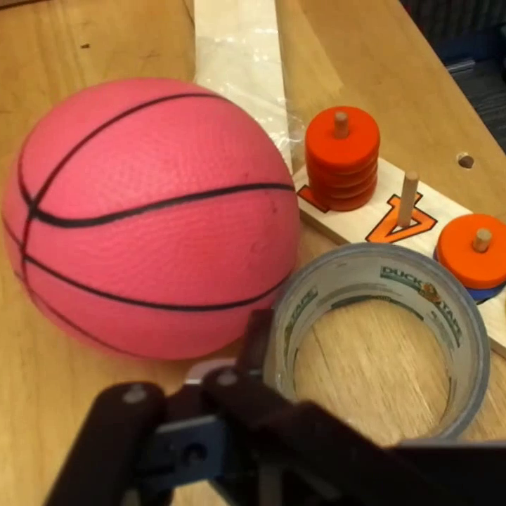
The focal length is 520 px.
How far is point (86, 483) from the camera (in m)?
0.083
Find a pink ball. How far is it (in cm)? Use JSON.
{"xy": [153, 218], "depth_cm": 16.6}
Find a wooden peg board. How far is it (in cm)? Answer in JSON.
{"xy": [501, 322], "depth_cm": 24.3}
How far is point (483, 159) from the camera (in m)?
0.301
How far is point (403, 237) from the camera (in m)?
0.266
